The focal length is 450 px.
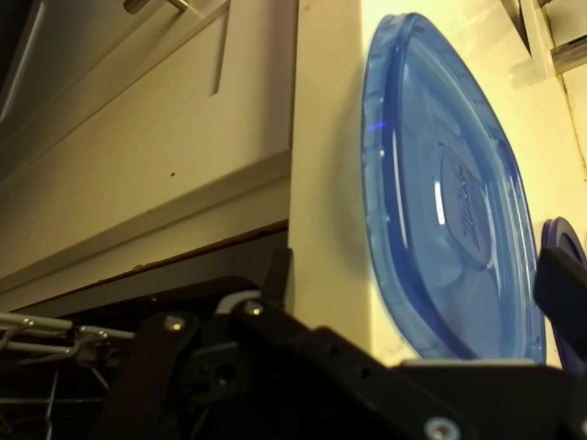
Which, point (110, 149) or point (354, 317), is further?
point (110, 149)

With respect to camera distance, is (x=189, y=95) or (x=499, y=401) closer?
(x=499, y=401)

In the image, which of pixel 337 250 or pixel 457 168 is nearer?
pixel 337 250

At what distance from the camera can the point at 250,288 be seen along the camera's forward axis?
0.262m

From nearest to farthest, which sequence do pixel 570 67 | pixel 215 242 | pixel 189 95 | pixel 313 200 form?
pixel 313 200 < pixel 215 242 < pixel 189 95 < pixel 570 67

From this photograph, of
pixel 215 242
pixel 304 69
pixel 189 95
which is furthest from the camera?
pixel 189 95

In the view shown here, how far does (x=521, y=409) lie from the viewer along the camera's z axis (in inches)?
3.15

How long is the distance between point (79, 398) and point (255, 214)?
29.0 cm

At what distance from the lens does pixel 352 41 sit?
190mm

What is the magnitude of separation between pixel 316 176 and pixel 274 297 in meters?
0.067

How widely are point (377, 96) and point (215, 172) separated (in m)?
0.126

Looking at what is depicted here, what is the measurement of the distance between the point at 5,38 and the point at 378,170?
1105 millimetres

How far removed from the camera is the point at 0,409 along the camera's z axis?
1.330 feet

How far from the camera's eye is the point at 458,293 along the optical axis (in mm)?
187

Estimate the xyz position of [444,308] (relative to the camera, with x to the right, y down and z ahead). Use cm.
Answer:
(5.6, 3.3, 16.3)

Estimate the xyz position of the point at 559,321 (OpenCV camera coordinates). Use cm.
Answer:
(8.5, 3.2, 13.7)

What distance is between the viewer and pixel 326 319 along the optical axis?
15.1 cm

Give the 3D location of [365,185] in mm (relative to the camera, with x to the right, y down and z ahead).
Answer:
(25, -12, 153)

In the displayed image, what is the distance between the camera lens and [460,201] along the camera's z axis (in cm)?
21.3

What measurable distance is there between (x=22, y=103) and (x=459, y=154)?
70.6cm

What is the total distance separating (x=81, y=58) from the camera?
0.563m

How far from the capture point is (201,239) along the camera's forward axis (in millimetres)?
295

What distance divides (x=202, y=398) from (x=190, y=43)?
307mm
